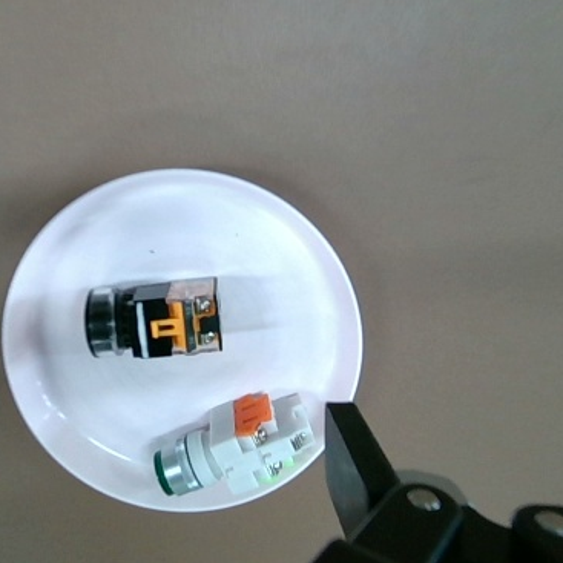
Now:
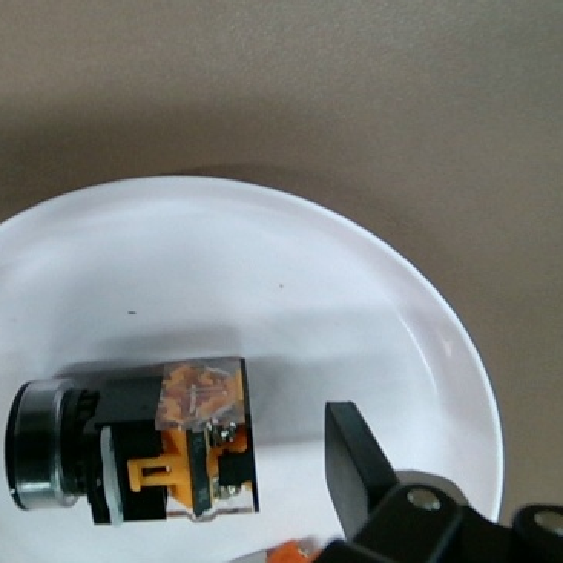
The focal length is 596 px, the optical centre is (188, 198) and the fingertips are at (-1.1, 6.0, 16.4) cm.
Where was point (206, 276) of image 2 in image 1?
[194, 229]
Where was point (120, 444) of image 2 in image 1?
[147, 312]
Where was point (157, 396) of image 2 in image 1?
[167, 290]
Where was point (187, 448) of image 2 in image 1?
[182, 313]
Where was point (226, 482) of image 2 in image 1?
[203, 333]
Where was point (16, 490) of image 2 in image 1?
[91, 344]
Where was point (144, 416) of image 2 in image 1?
[160, 296]
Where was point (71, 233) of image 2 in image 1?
[116, 206]
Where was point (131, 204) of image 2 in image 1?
[151, 188]
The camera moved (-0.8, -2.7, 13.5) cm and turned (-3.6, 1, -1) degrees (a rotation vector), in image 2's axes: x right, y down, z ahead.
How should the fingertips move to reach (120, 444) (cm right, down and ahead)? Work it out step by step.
In image 1: (147, 312)
Lens distortion: small
With the camera's turn undone = (147, 312) rotated by (3.6, -1, 1) degrees = (135, 273)
Shift in y = 273 − 444 = -171 px
Pixels from centre = 273 − 198 = 75 px
Depth = (focal length × move down − pixels from centre × move ahead) ÷ shift = (596 × (-2.7) − 75 × 13.5) ÷ (-171) = (-1609.2 − 1012.5) ÷ (-171) = -2621.7 ÷ (-171) = 15.3 cm
Right of the camera = (x − centre x) × depth ÷ focal length = (120 − 188) × 15.3 ÷ 596 = -1.7 cm
Down from the camera = (y − centre y) × depth ÷ focal length = (444 − 198) × 15.3 ÷ 596 = 6.3 cm
Offset = (right, down, depth) − fingertips = (-1.7, 6.3, 15.3) − (-1.1, 6.0, 16.4) = (-0.6, 0.3, -1.1) cm
Between the fingers? yes
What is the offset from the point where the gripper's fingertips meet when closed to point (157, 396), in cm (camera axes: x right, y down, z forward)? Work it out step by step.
In image 1: (167, 290)
Lens distortion: small
With the camera's turn undone = (167, 290) rotated by (3.6, -1, 1) degrees = (156, 252)
Shift in y = 252 − 396 = -144 px
Pixels from centre = 252 − 198 = 54 px
Depth = (focal length × move down − pixels from centre × move ahead) ÷ shift = (596 × (-2.7) − 54 × 13.5) ÷ (-144) = (-1609.2 − 729) ÷ (-144) = -2338.2 ÷ (-144) = 16.2 cm
Right of the camera = (x − centre x) × depth ÷ focal length = (157 − 188) × 16.2 ÷ 596 = -0.8 cm
Down from the camera = (y − centre y) × depth ÷ focal length = (396 − 198) × 16.2 ÷ 596 = 5.4 cm
Offset = (right, down, depth) − fingertips = (-0.8, 5.4, 16.2) − (-1.1, 6.0, 16.4) = (0.3, -0.6, -0.2) cm
Between the fingers? yes
